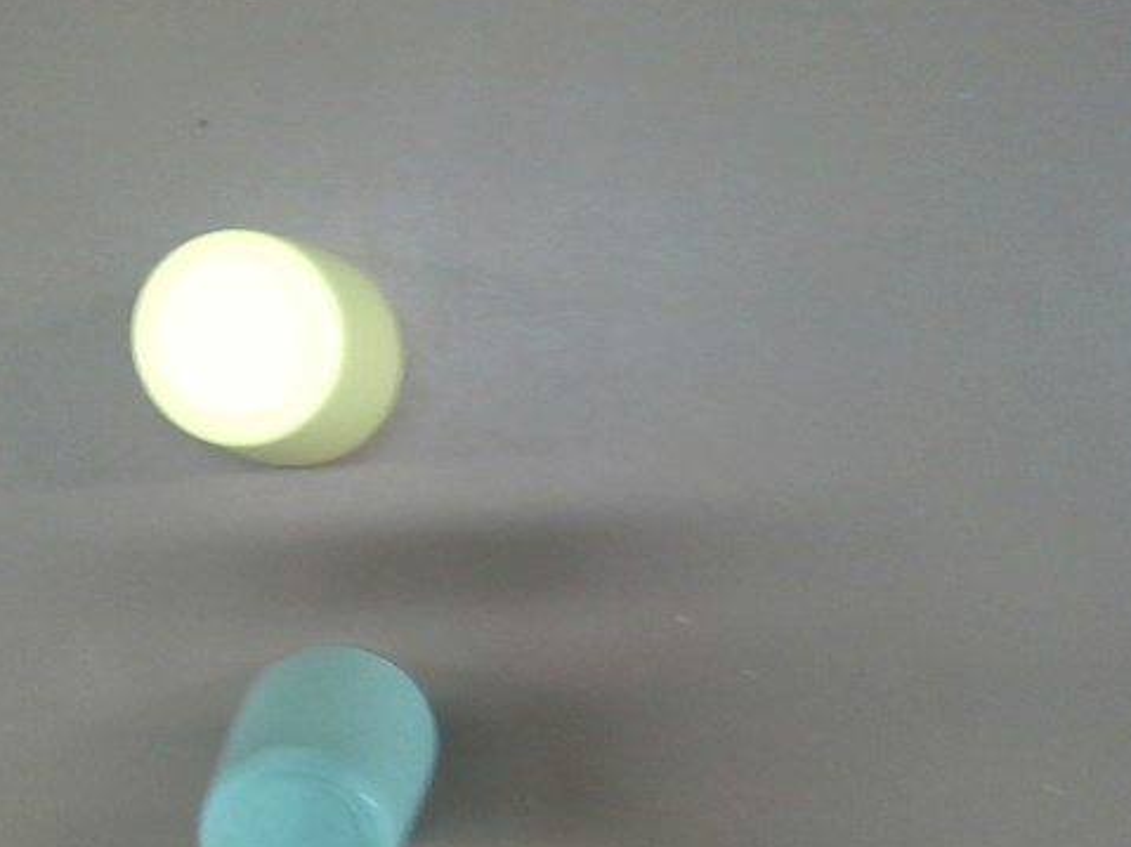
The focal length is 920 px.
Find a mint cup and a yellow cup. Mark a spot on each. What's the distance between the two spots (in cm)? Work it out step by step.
Mint cup: at (319, 789), depth ≈ 25.5 cm
Yellow cup: at (256, 345), depth ≈ 24.0 cm
Gap across the image ≈ 12.1 cm
Depth gap = 25.5 - 24.0 = 1.5 cm
Straight-line distance = √(gap across the image² + depth gap²) = √(12.1² + 1.5²) = 12.2 cm
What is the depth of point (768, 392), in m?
0.318
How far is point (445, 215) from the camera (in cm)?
31.2
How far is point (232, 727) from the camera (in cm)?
30.8
